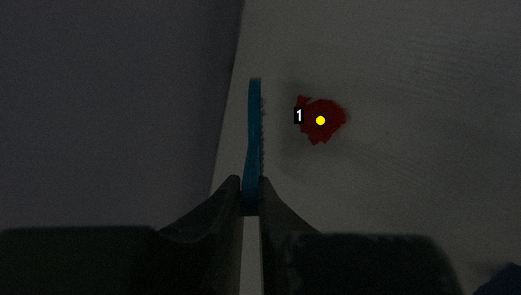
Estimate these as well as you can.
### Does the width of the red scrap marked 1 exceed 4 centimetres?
Yes

